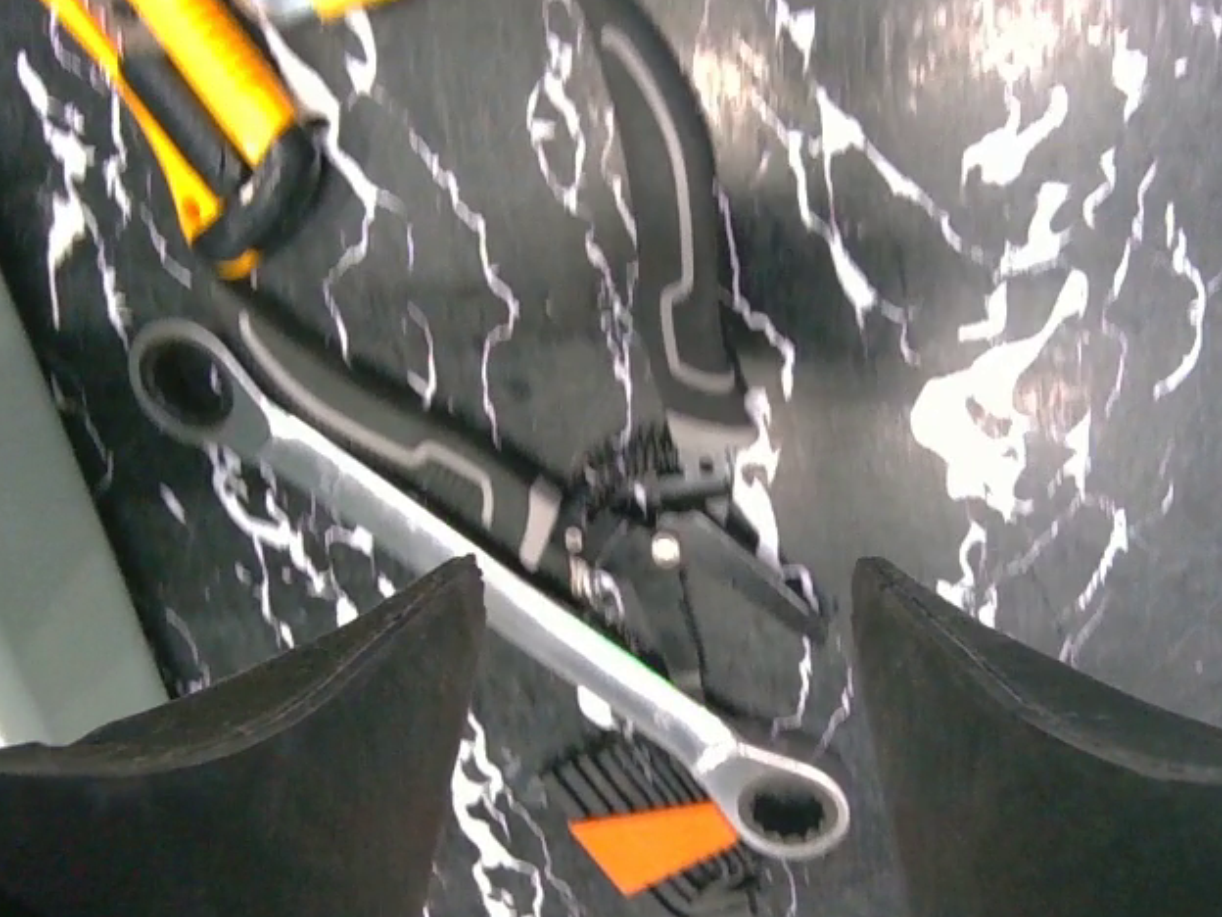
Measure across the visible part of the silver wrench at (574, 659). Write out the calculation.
Actual size ≈ 23.4 cm
Endpoints: (134, 343), (834, 846)
Size in pixels = √((834 - 134)² + (846 - 343)²) = 862 px
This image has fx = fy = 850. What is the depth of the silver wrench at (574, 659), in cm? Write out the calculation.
Depth = focal length · actual size / size in pixels = 850 · 23.4 / 862 = 23.1 cm
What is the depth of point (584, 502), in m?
0.217
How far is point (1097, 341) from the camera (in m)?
0.187
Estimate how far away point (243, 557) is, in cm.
24.9
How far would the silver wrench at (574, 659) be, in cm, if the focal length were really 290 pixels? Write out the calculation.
Depth = focal length · actual size / size in pixels = 290 · 23.4 / 862 = 7.9 cm
